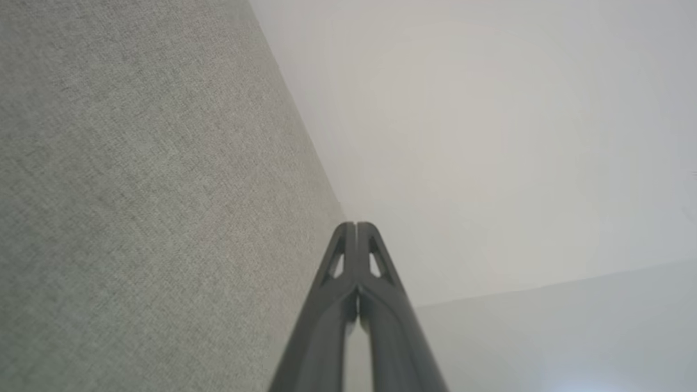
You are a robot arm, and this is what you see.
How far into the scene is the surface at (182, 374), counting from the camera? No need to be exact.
About 7 inches.

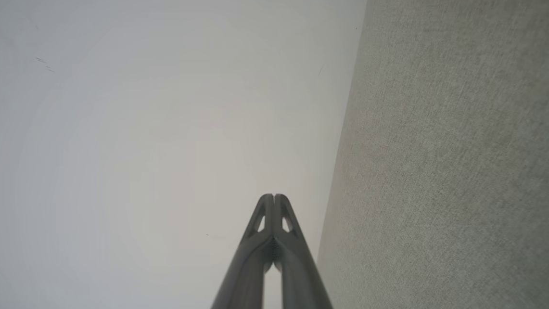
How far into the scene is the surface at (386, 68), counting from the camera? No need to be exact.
About 10 inches.

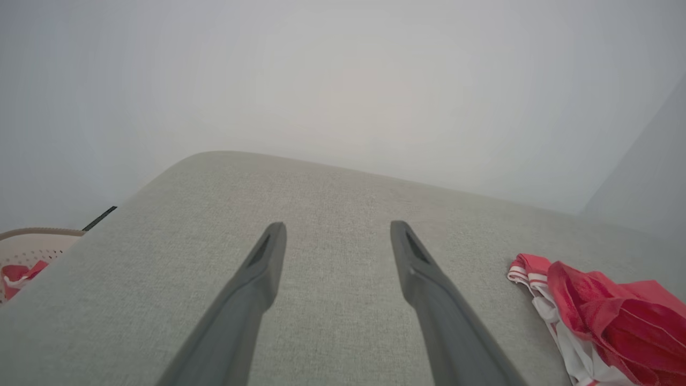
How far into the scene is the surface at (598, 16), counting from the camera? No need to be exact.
About 19 inches.

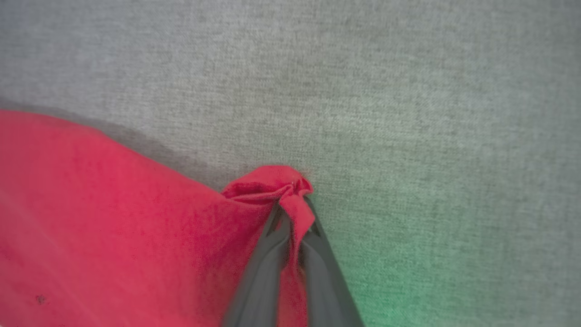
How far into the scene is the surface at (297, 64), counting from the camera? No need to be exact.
About 4 inches.

